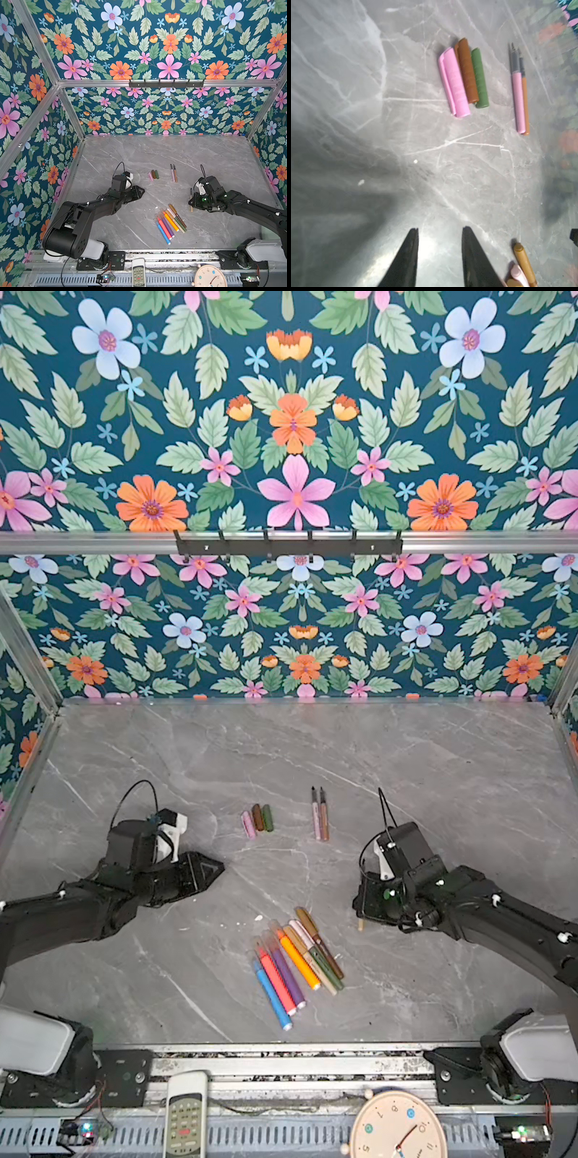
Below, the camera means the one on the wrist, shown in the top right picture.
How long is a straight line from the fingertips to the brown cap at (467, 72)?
About 5.3 inches
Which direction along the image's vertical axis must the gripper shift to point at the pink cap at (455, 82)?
Up
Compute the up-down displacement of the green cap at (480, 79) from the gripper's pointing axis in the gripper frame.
Up by 2.8 inches
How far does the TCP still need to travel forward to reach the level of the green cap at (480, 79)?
About 4.5 inches
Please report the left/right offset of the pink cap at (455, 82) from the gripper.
Right by 0.5 inches
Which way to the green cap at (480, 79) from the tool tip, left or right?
Right
